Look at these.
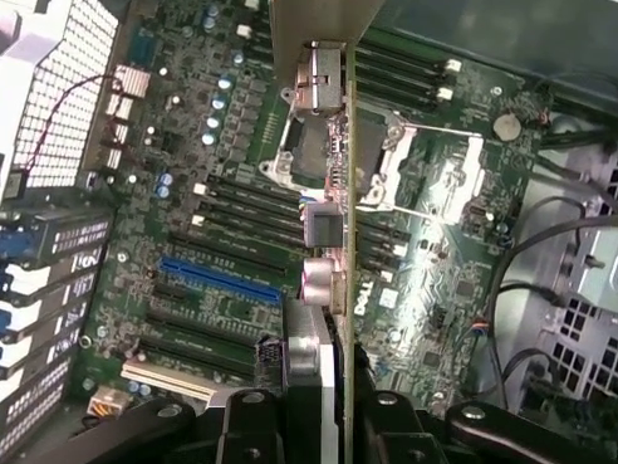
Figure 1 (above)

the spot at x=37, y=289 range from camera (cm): 26.5
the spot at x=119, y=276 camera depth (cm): 36.2
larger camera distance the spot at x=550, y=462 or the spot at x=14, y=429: spot at x=14, y=429
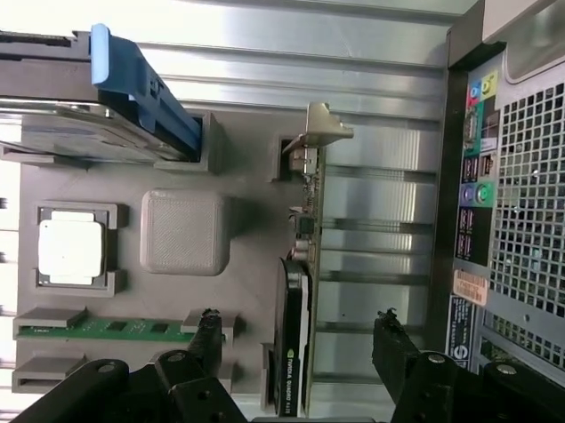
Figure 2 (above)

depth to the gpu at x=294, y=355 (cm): 18.3
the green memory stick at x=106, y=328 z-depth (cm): 23.8
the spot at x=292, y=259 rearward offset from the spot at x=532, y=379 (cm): 11.4
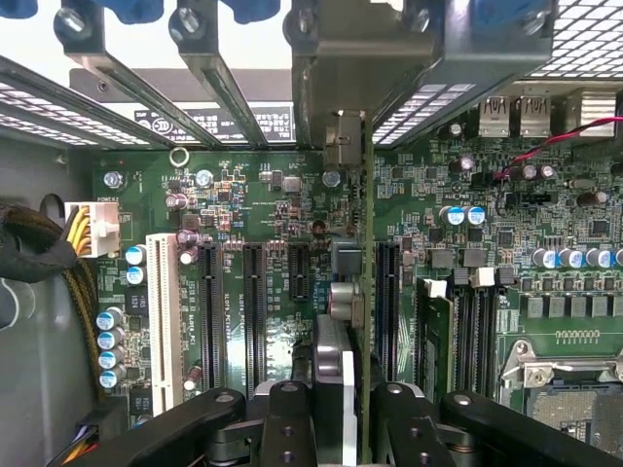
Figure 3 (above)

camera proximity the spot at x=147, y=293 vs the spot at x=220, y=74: spot at x=220, y=74
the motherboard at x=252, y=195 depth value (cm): 17.7
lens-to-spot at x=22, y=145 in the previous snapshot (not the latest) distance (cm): 18.5
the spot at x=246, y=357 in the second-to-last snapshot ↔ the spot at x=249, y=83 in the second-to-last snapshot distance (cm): 20.4
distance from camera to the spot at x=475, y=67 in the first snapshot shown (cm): 35.8
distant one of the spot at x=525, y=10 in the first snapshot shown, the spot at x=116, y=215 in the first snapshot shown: spot at x=116, y=215 in the first snapshot shown
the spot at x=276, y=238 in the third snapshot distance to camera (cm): 17.9
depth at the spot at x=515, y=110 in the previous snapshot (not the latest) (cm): 19.6
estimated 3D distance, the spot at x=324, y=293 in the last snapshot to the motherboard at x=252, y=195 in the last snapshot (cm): 5.7
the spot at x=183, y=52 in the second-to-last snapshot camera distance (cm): 25.6
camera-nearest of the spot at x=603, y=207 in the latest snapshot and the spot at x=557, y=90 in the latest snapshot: spot at x=557, y=90 in the latest snapshot
